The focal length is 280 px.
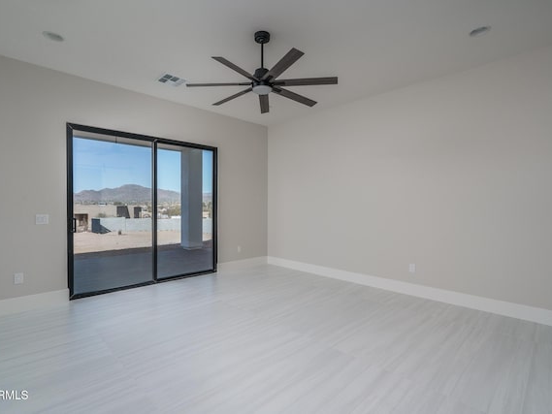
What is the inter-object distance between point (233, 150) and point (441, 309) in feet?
14.5

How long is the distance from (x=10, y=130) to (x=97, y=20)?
189 centimetres

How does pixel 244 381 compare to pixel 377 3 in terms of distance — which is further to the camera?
pixel 377 3

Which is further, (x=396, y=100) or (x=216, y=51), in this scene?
(x=396, y=100)

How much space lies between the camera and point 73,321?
3095 millimetres

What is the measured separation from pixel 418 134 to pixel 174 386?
4.28m

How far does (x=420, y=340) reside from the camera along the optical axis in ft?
9.11

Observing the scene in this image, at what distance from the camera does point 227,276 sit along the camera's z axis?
5.09 metres

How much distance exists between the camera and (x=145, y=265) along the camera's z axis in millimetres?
5490

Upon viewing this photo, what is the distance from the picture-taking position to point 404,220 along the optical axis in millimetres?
4301

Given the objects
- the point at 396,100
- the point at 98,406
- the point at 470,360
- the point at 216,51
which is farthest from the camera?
the point at 396,100

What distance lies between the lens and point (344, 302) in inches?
150

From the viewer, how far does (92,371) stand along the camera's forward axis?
2176mm

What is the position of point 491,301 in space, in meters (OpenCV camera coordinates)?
(2.68, 1.17, 3.54)

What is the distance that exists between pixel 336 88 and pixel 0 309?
17.4ft

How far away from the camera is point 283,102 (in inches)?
188

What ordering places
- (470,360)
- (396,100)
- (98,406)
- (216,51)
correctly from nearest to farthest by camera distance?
(98,406) < (470,360) < (216,51) < (396,100)

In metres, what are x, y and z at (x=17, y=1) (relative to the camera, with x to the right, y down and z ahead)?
(-2.28, -1.82, 2.40)

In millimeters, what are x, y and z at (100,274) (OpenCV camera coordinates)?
(-3115, 1202, 4843)

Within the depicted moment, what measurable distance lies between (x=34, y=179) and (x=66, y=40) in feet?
5.82

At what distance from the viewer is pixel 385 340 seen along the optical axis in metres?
2.76

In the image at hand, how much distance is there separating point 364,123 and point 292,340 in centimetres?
364

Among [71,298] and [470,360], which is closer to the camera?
[470,360]
